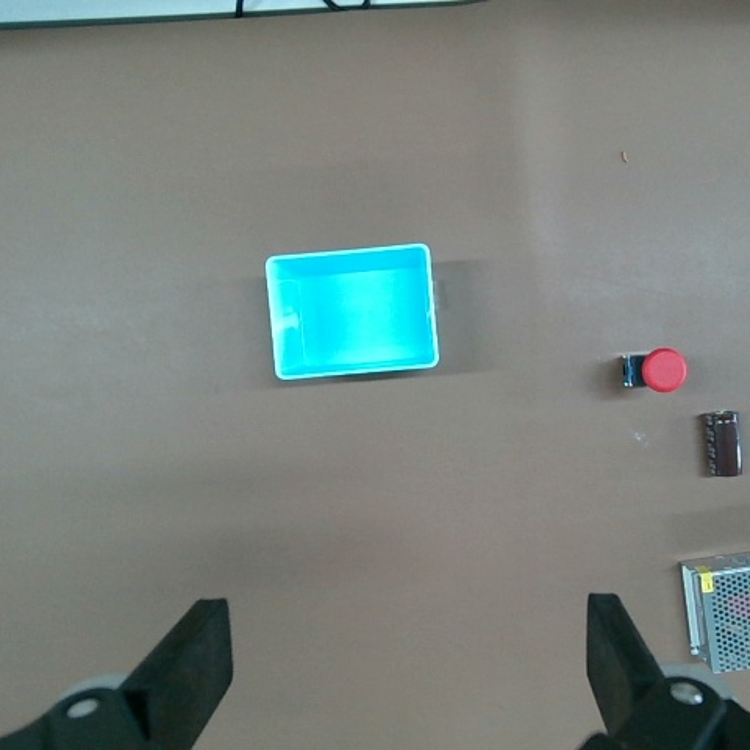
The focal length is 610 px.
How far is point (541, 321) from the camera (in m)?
0.602
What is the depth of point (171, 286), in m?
0.602
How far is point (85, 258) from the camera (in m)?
0.601
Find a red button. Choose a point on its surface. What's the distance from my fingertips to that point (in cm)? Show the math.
Where the fingertips would meet: pixel (412, 610), depth ≈ 16.4 cm
Red button: pixel (666, 367), depth ≈ 53.3 cm
Forward = object depth − fingertip depth = 53.3 − 16.4 = 36.9 cm
Right of the fingertips ≈ 20.1 cm
Down from the fingertips ≈ -7.4 cm
Distance = √(forward² + right² + down²) = √(36.9² + 20.1² + (-7.4)²) = 42.7 cm
